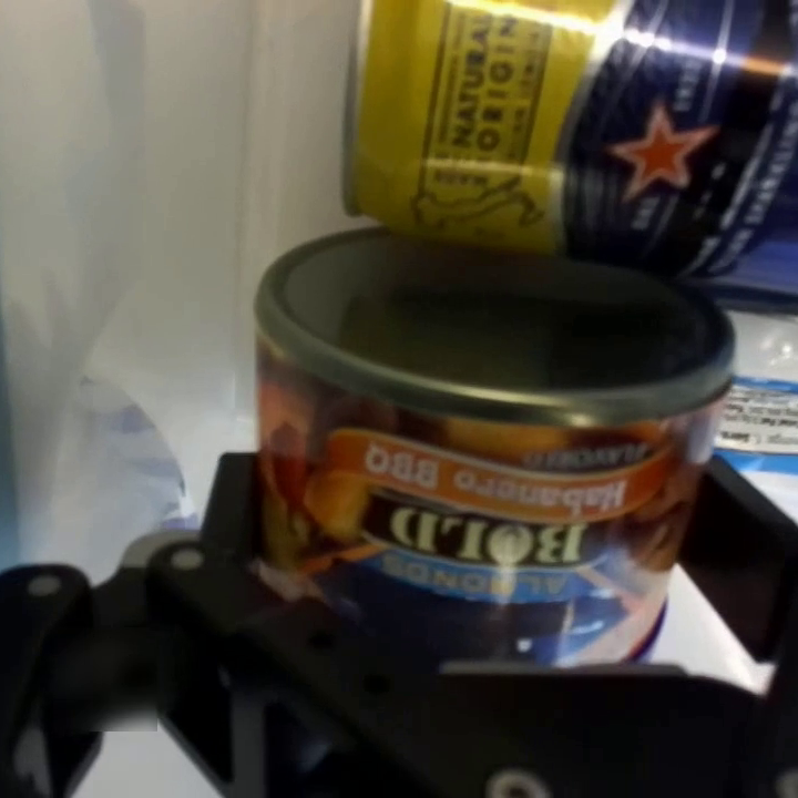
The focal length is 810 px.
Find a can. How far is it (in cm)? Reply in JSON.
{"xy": [490, 384], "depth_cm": 10.6}
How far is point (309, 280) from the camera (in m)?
0.131
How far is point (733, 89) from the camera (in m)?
0.110
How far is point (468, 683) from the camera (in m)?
0.092
